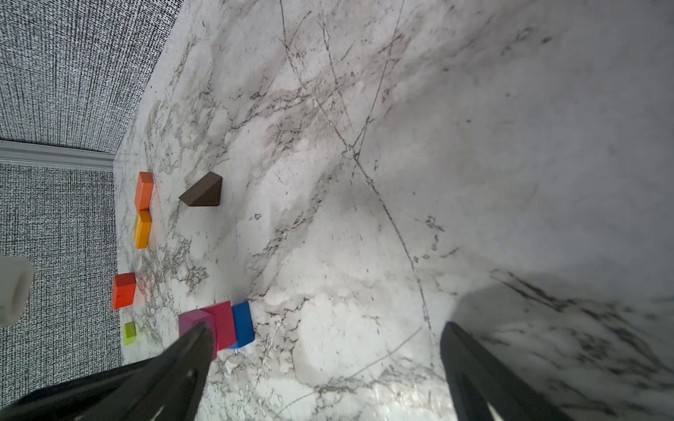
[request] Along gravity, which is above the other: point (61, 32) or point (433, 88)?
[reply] point (61, 32)
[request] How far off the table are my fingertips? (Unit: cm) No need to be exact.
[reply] 4 centimeters
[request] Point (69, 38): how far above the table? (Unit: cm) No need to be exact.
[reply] 9 centimeters
